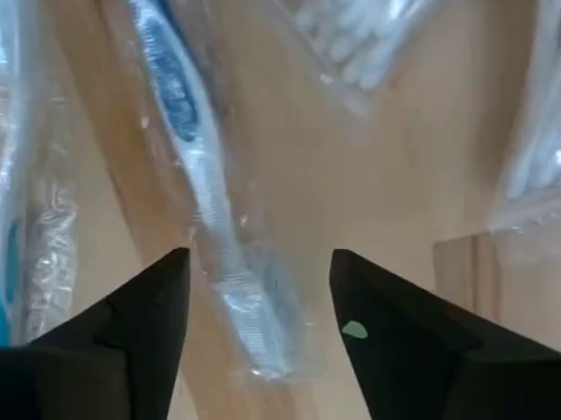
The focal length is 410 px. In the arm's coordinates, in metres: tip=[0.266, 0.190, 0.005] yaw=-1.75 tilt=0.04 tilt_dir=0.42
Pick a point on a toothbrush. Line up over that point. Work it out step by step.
Toothbrush: at (261, 304)
Where the gripper would land: (259, 237)
Error right in the picture ≈ 0.001 m
Error up in the picture ≈ -0.024 m
Picture right, in the arm's axes = (cos(yaw), sin(yaw)) = (cos(-1.75), sin(-1.75)) = (-0.178, -0.984)
Picture up, in the arm's axes = (-sin(yaw), cos(yaw)) = (0.984, -0.178)
Move = error right × picture right + error up × picture up = 0.001 × (-0.178, -0.984) + (-0.024) × (0.984, -0.178) = (-0.024, 0.003) m
New position = tip + move = (0.266, 0.190) + (-0.024, 0.003) = (0.242, 0.193) m
Length of the move = √((-0.024)² + 0.003²) = 0.024 m
Lined up already (within 0.02 m)? 0.024 ≥ 0.02, so no
